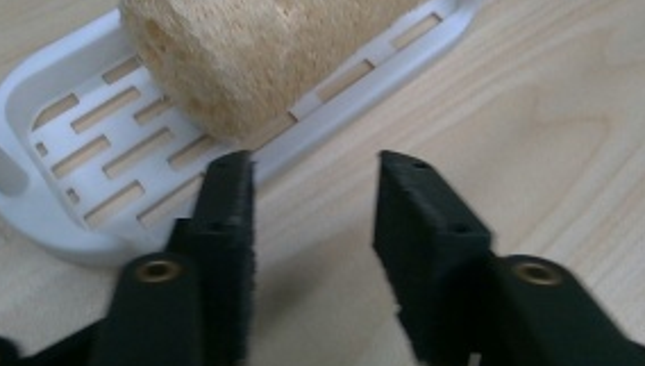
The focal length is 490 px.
1. How far away does pixel (x=493, y=39) sit from the point where this was shot in inches?
The camera is separated from pixel (x=493, y=39) by 6.7 inches.
2. What distance separates pixel (x=400, y=96) from pixel (x=44, y=78) in inches?
In the real scene, pixel (x=400, y=96) and pixel (x=44, y=78) are separated by 4.2 inches, point to point.
3. Please give distance of pixel (x=493, y=39) from pixel (x=491, y=169). Answer in inches.
The straight-line distance between pixel (x=493, y=39) and pixel (x=491, y=169) is 1.9 inches.
